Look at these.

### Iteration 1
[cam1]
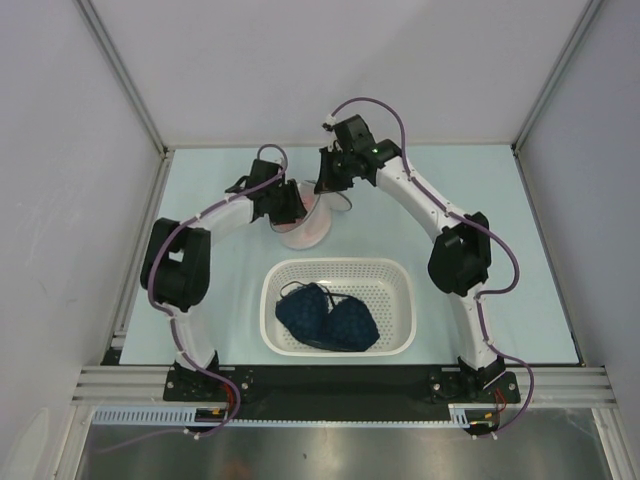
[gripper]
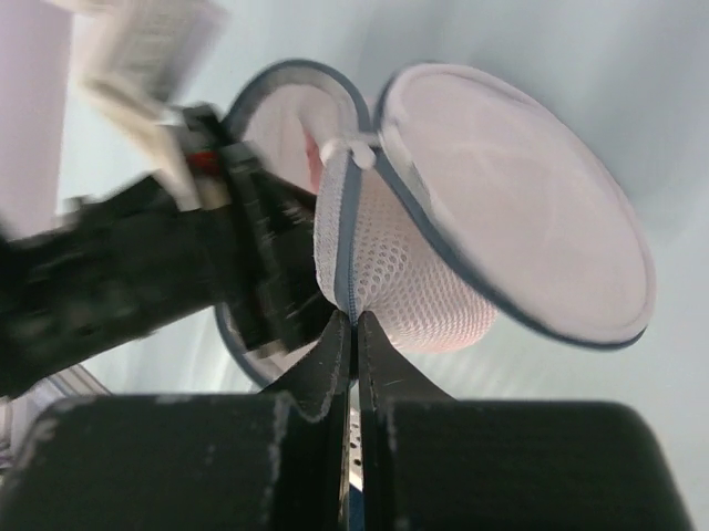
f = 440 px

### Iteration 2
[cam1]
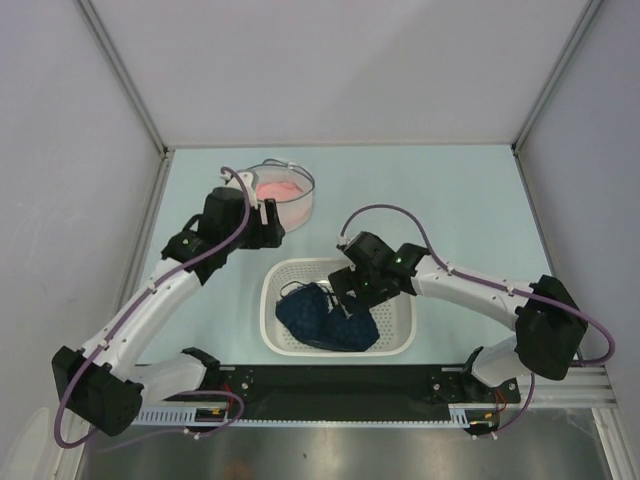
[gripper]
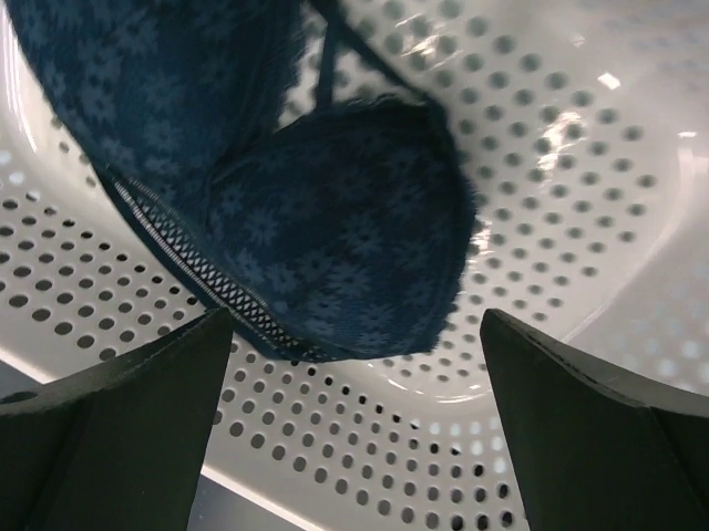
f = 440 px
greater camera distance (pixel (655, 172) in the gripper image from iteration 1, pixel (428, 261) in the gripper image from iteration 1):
pixel (655, 172) in the gripper image from iteration 1
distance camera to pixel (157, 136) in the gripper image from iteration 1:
17 centimetres
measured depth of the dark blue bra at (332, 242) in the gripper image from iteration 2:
19 centimetres
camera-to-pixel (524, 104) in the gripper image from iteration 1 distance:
25 centimetres
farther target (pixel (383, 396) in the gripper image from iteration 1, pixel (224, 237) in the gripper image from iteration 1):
pixel (224, 237) in the gripper image from iteration 1
